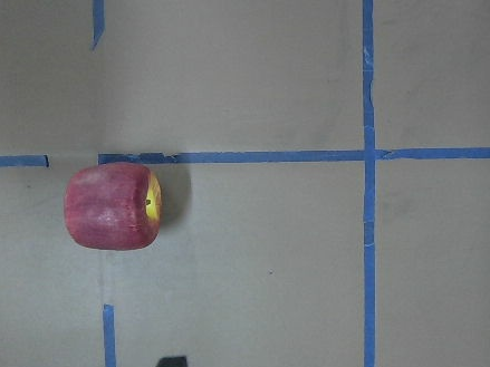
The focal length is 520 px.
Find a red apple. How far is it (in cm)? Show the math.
Position in the image: (113, 200)
Opposite edges: (64, 206), (160, 206)
Span in pixels = 160 - 64 = 96 px
Actual span ≈ 7.6 cm
Distance = focal length × actual span / span in pixels = 520 × 7.6 / 96 = 41.2 cm
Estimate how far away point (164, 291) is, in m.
0.486
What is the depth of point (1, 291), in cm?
48.4
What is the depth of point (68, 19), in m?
0.464
